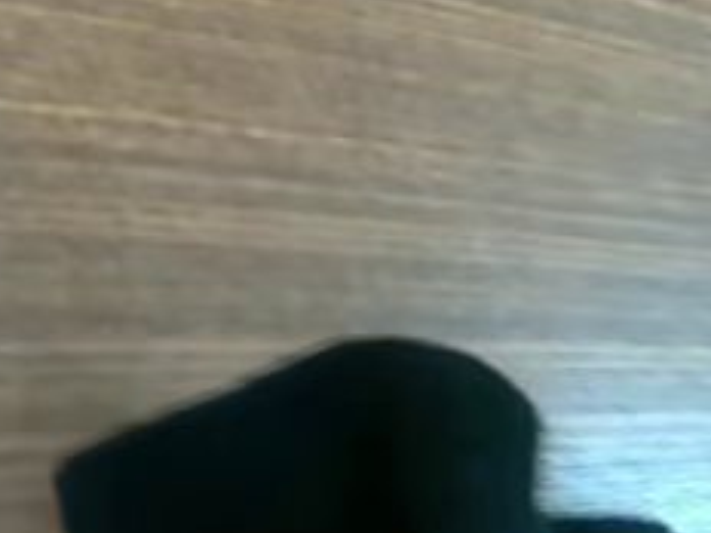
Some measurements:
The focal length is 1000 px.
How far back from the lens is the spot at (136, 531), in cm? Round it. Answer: 13 centimeters
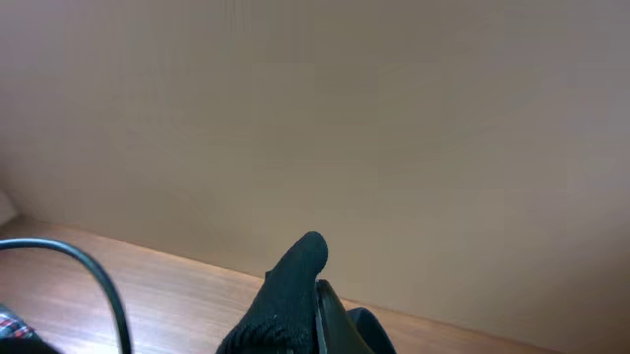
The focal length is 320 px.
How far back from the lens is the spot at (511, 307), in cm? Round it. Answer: 62 centimeters
